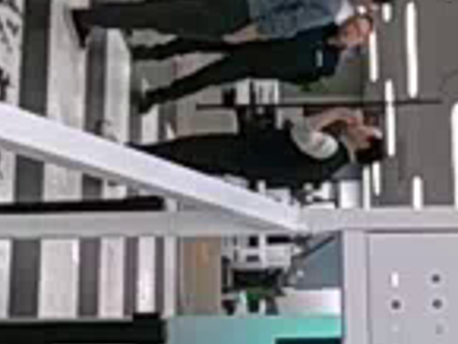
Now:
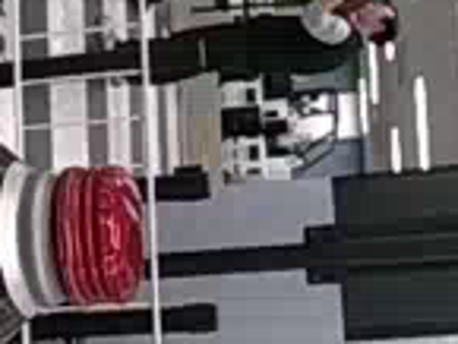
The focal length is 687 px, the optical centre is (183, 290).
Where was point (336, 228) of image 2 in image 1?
out of view
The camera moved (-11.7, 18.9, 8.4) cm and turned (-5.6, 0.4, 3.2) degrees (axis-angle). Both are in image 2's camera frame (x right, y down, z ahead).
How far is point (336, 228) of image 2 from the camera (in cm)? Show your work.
Same point in image 1: out of view, so can't triangulate
Depth by eye ~ 127.7 cm
